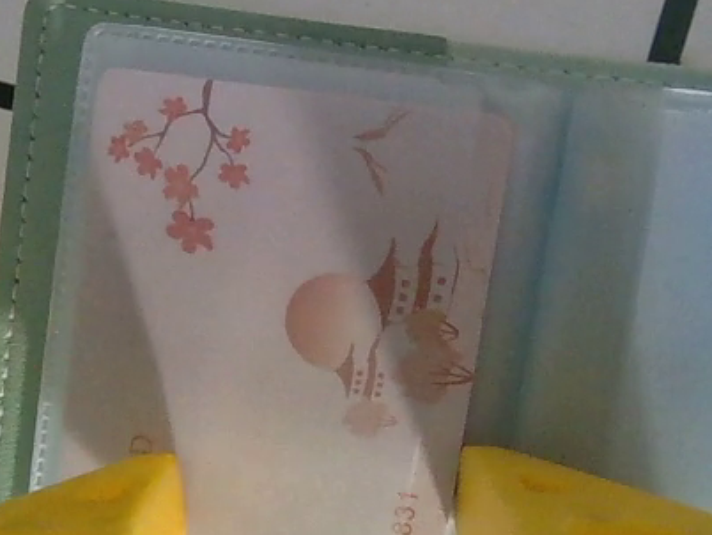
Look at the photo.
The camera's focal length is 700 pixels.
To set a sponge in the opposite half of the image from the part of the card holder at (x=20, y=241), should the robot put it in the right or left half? right
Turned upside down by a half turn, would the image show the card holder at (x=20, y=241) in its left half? no
